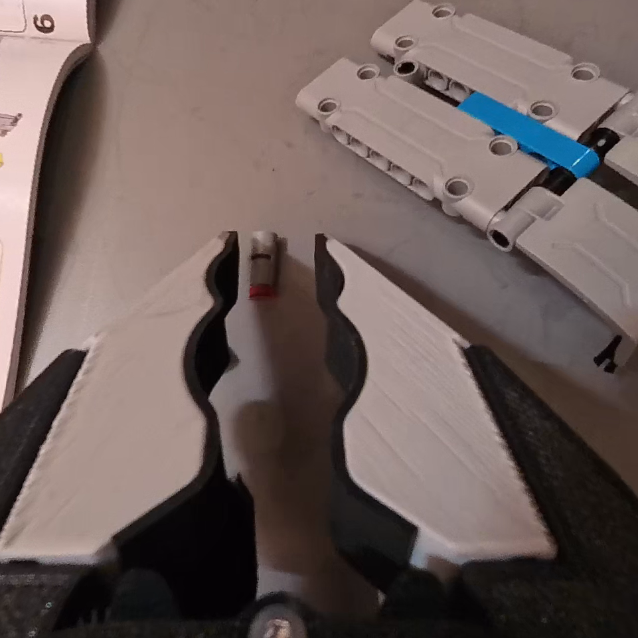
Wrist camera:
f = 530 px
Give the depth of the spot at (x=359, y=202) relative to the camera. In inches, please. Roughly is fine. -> It's 7 inches away.
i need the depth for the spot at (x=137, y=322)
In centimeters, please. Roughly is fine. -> It's 10 centimeters away.
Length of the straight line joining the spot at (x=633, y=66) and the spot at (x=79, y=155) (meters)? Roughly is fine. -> Straight line: 0.18 meters.
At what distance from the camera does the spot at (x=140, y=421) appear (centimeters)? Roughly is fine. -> 8 centimeters or so.
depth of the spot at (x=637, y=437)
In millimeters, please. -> I'd say 155 millimeters.
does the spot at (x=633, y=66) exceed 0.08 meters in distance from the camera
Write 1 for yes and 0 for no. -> 1
